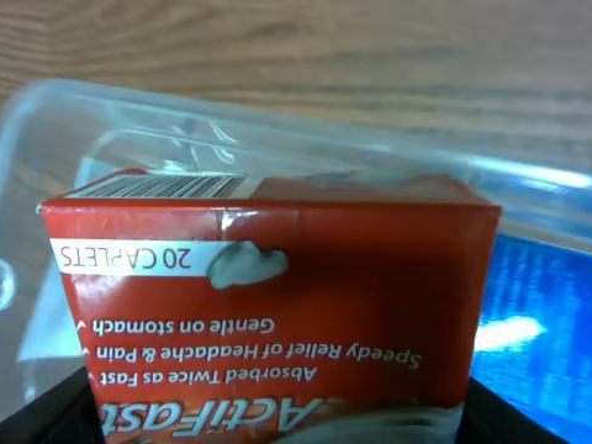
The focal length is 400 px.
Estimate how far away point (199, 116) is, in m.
0.230
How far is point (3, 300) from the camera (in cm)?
25.9
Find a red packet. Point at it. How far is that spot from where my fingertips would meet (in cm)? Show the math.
Where the fingertips would meet: at (266, 367), depth ≈ 9.5 cm
Red packet: at (275, 295), depth ≈ 6.1 cm
Forward = object depth - fingertip depth = 6.1 - 9.5 = -3.4 cm
Right of the fingertips ≈ 0.1 cm
Down from the fingertips ≈ -2.4 cm
Straight-line distance = √(forward² + right² + down²) = √((-3.4)² + 0.1² + (-2.4)²) = 4.2 cm
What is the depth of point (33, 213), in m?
0.259
